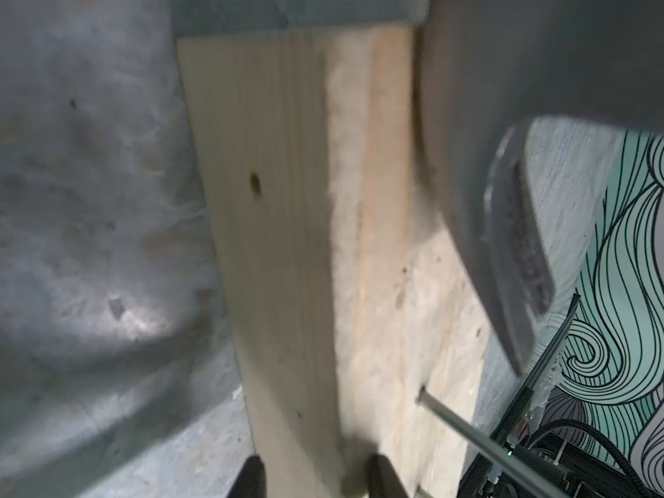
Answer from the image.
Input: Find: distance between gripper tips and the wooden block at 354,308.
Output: approximately 5.1 cm
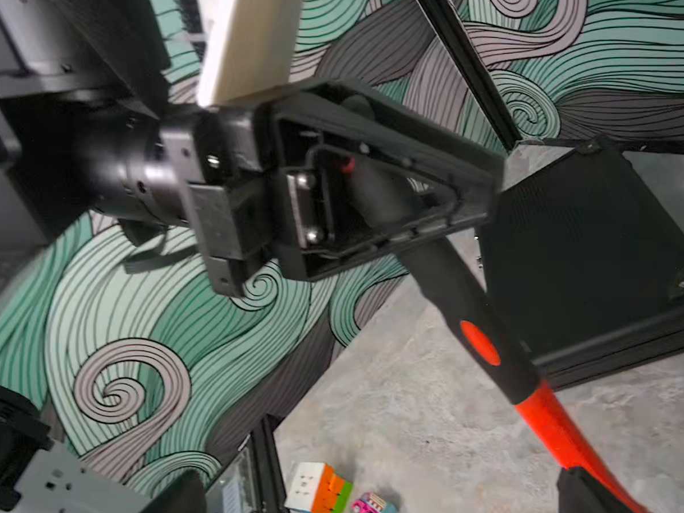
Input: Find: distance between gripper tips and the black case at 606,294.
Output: approximately 38.4 cm
